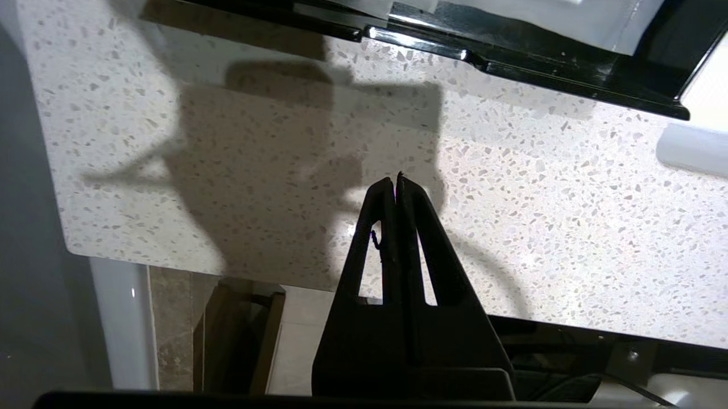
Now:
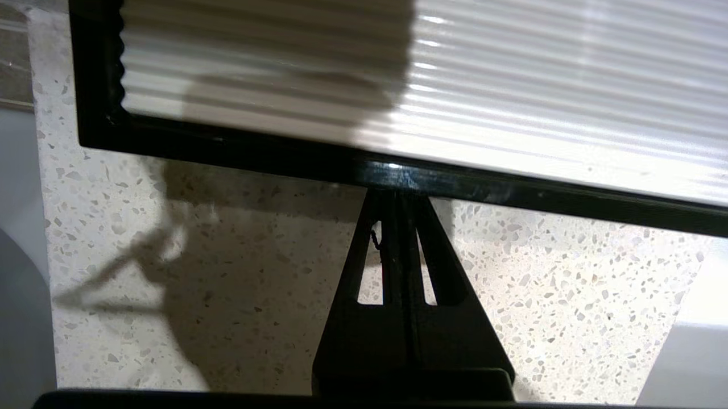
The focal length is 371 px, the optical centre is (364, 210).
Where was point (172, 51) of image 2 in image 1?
out of view
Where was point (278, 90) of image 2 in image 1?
out of view
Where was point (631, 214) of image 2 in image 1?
moved
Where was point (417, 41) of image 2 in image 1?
out of view
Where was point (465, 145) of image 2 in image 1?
out of view
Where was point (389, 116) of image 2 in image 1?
out of view
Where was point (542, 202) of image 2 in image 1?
moved
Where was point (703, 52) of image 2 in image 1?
out of view
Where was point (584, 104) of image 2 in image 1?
out of view
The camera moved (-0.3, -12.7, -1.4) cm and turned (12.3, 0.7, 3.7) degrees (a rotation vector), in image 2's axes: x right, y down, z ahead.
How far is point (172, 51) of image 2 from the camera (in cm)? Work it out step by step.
Match in image 1: out of view, so can't triangulate
Depth ~ 8.3 cm
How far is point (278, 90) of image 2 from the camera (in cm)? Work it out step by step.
Match in image 1: out of view, so can't triangulate
Depth ~ 8.7 cm
